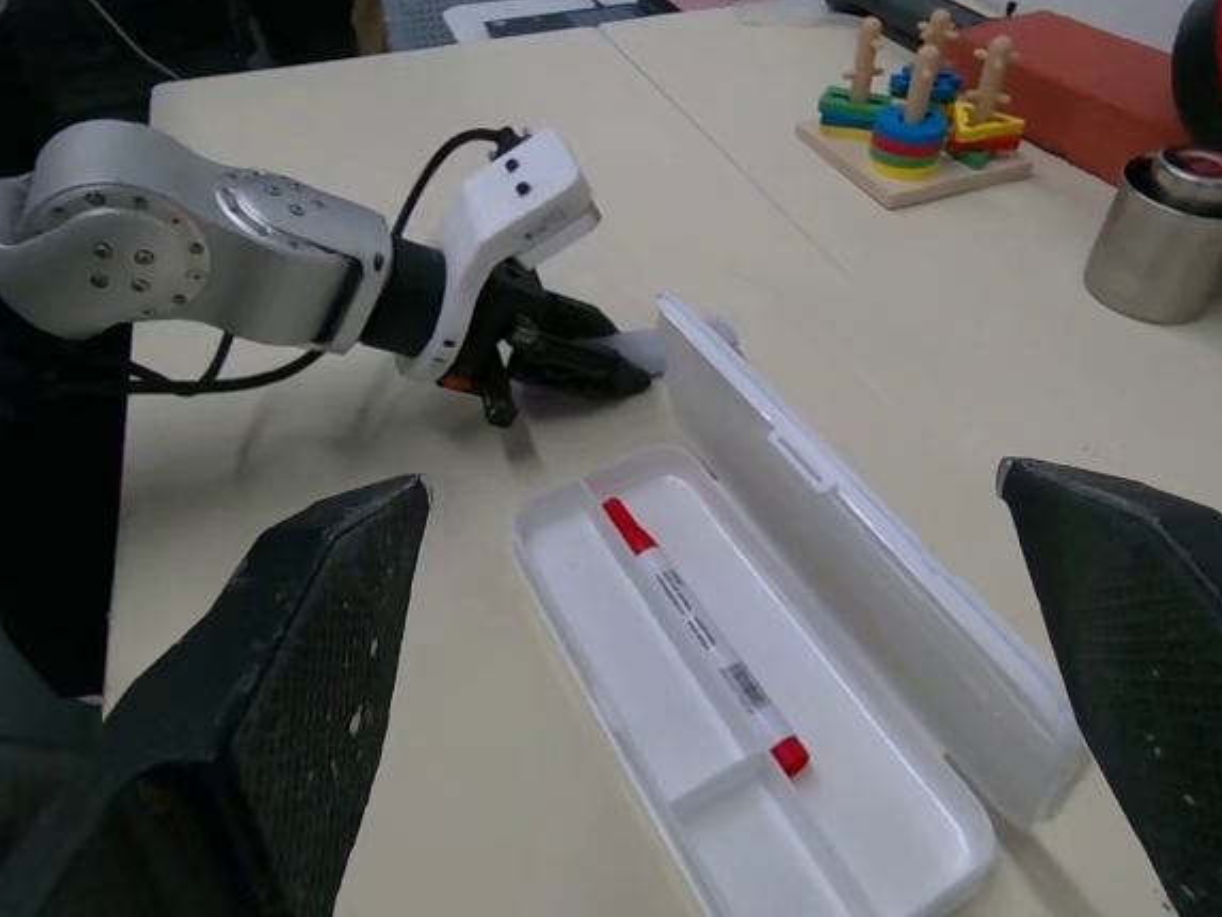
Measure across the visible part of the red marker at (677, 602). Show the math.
Physical size ≈ 13.1 cm
Edges: (606, 504), (801, 771)
Size in pixels = √((801 - 606)² + (771 - 504)²) = 331 px
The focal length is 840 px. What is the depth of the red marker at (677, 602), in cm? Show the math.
Distance from the camera = focal length · physical size / size in pixels = 840 · 13.1 / 331 = 33.2 cm
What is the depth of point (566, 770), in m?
0.283
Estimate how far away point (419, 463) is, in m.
0.385
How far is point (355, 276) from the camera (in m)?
0.327
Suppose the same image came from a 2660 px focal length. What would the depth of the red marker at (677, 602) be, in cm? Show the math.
Distance from the camera = focal length · physical size / size in pixels = 2660 · 13.1 / 331 = 105.3 cm
